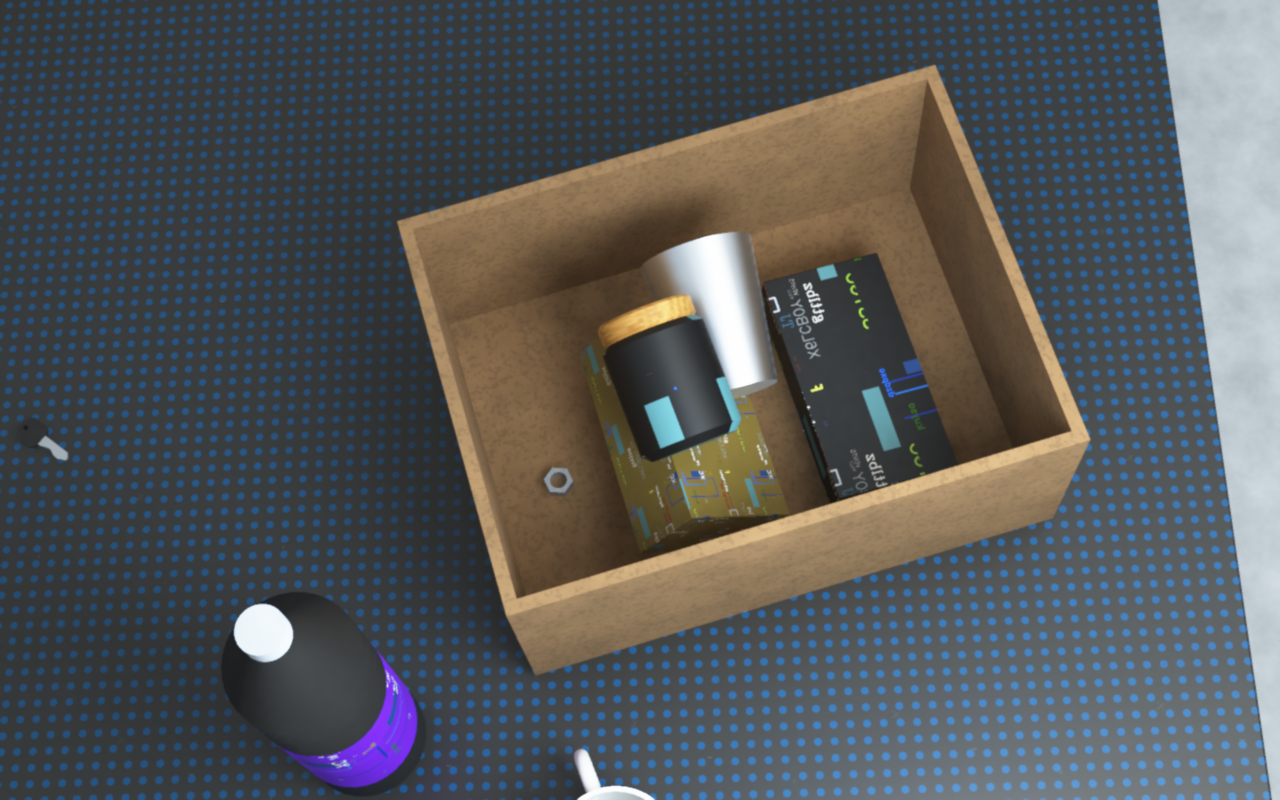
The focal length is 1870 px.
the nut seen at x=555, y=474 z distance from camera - 5 feet
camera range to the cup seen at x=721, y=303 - 4 feet
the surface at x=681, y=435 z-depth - 4 feet
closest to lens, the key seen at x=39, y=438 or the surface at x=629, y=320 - the surface at x=629, y=320
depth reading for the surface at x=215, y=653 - 5 feet
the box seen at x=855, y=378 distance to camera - 5 feet
